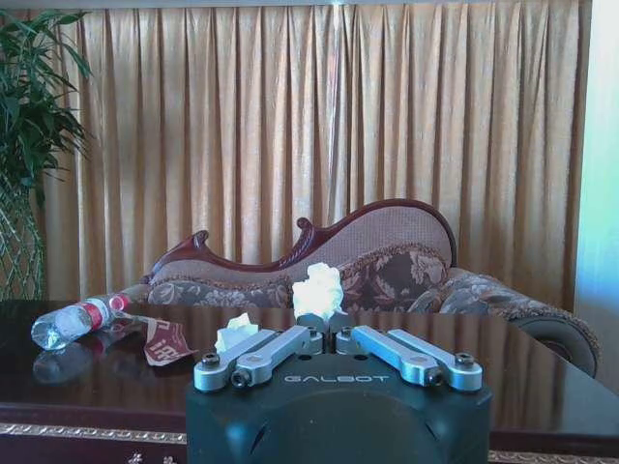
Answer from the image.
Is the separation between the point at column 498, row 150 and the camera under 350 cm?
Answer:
Yes.
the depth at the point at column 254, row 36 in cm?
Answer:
Approx. 252 cm.
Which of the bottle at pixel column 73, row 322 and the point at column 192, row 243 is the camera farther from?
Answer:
The point at column 192, row 243.
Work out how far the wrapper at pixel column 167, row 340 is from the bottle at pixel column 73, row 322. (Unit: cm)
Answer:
Approx. 17 cm.
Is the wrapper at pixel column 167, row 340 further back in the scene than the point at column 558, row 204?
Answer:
No.
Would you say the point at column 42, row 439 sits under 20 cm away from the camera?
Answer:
No.
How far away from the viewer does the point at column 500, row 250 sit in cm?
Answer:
Approx. 254 cm.
